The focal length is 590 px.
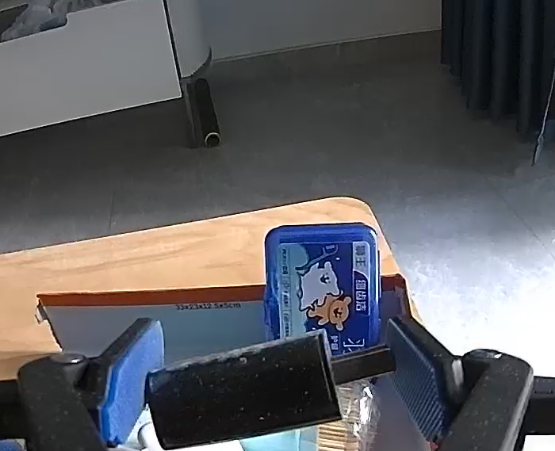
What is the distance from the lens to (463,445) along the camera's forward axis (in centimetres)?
6.9

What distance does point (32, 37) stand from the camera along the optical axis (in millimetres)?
1064

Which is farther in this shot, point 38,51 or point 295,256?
point 38,51

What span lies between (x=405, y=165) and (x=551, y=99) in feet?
1.122

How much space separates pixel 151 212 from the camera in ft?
3.886

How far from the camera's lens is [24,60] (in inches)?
42.79

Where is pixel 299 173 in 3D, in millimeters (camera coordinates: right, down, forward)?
(46, -109, 1239)

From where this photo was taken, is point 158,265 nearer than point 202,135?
Yes

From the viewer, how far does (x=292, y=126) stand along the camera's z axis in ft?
4.596

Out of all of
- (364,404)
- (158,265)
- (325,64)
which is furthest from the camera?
(325,64)

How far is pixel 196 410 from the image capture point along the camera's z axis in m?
0.116

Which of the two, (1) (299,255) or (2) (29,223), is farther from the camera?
(2) (29,223)

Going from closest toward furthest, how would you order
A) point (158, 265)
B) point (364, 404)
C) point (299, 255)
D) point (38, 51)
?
point (364, 404) → point (299, 255) → point (158, 265) → point (38, 51)

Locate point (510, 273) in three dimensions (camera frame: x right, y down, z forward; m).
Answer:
(0.381, 0.081, 0.916)

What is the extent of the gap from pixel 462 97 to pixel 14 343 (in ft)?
4.287

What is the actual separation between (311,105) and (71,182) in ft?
2.049

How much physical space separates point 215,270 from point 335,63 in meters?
1.340

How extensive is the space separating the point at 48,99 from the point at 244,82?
63.2 cm

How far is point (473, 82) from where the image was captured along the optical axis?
4.322 ft

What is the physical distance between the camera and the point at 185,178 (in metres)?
1.277

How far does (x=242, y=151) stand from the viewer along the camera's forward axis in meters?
1.335

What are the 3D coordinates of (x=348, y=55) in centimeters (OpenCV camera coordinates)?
(20.2, -48.1, 162.1)

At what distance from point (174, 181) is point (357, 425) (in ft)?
3.484
